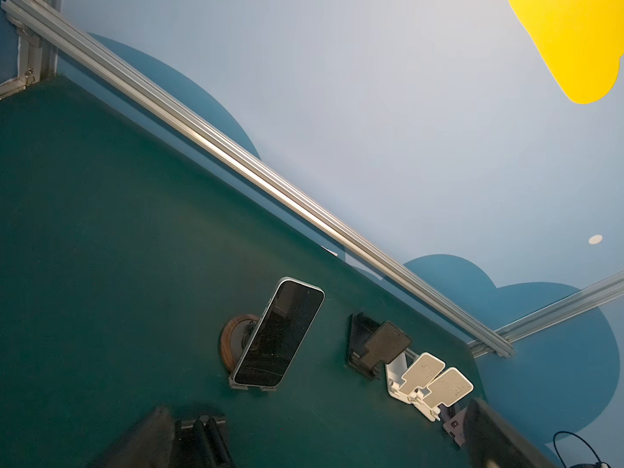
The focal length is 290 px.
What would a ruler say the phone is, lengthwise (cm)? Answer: 14.2 cm
